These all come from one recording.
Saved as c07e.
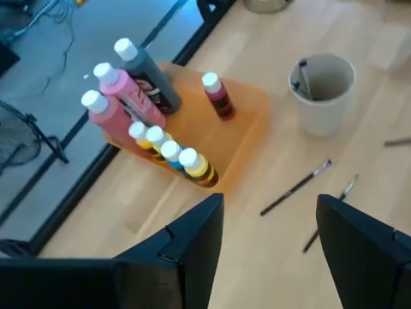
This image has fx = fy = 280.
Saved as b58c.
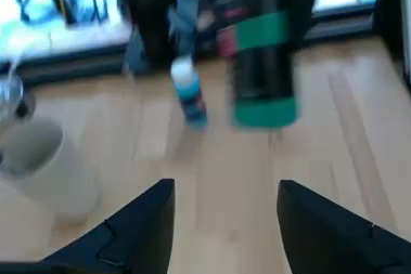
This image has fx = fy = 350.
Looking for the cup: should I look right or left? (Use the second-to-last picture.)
right
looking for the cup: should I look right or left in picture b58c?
left
